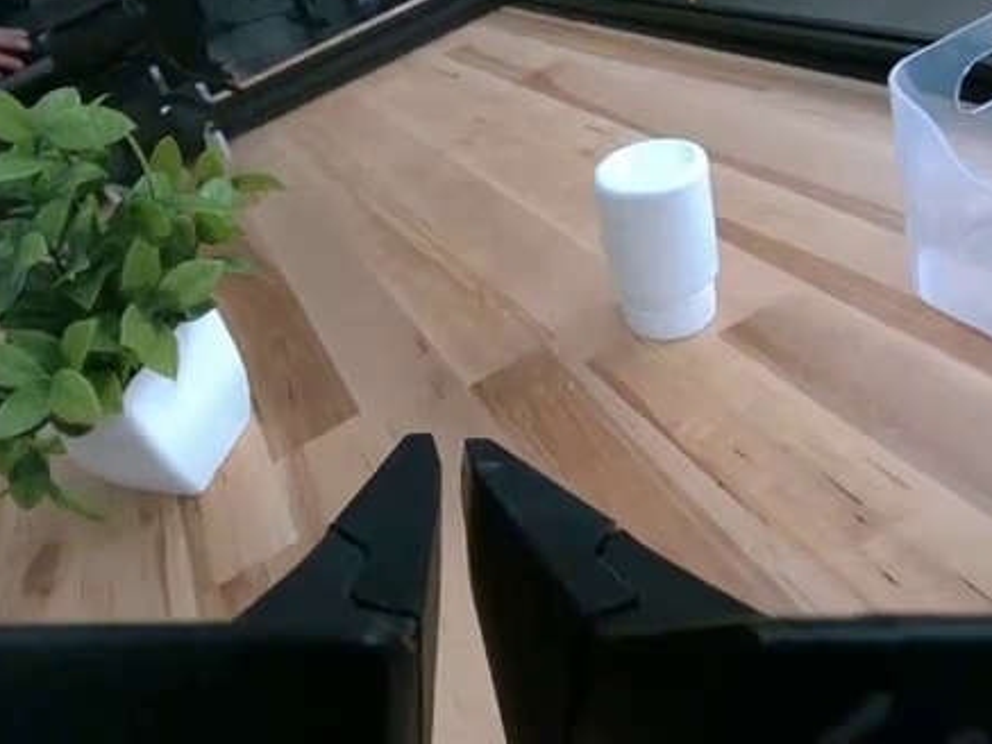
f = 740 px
[INFO] TCP lateral offset to the plant near [82, 275]: Left by 11.4 cm
[INFO] the plant near [82, 275] ahead of fingertips along the approach axis: 14.1 cm
